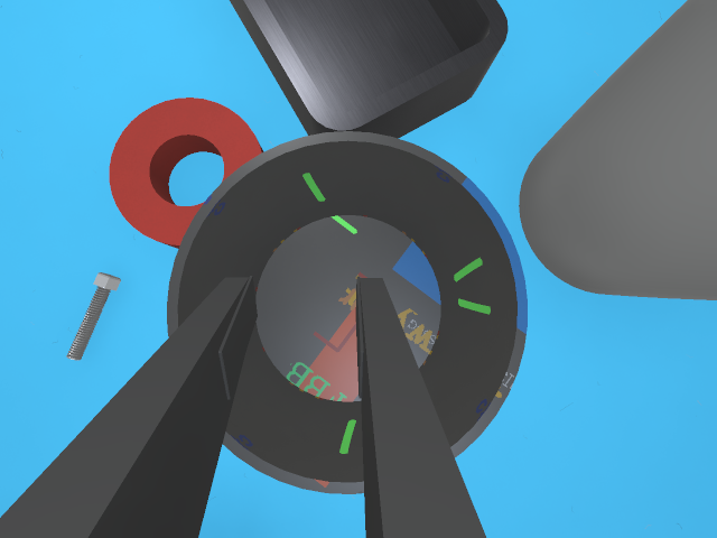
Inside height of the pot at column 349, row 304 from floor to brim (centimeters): 5.8
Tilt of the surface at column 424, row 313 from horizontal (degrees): 0
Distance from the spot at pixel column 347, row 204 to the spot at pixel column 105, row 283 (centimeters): 11.2
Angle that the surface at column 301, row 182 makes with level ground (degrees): 81
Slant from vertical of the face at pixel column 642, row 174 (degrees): 3
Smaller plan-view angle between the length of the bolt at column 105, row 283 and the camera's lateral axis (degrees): 70
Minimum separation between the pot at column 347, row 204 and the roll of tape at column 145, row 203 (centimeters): 0.7
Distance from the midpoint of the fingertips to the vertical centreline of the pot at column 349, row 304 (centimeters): 1.2
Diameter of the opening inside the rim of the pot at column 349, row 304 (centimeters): 10.7
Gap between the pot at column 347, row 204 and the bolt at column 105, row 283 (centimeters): 5.5
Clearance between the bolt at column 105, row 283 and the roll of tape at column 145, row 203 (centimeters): 2.4
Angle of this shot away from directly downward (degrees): 6
